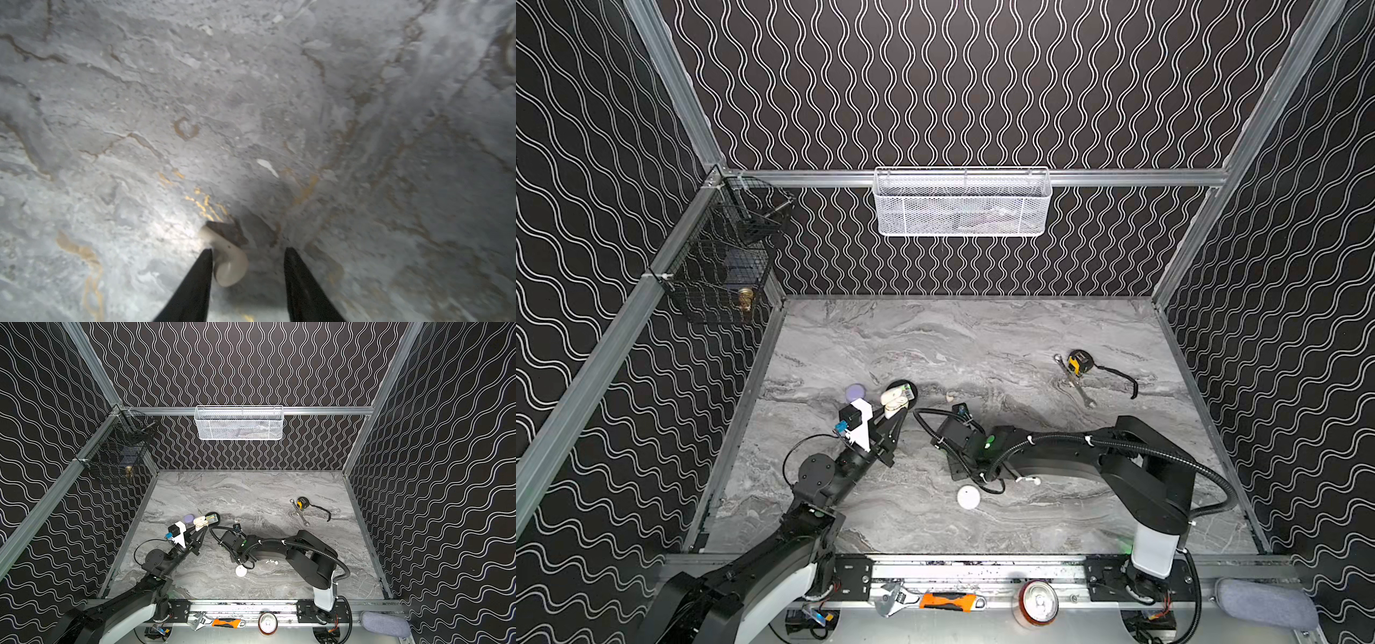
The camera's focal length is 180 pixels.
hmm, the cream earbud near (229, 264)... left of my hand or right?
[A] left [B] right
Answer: A
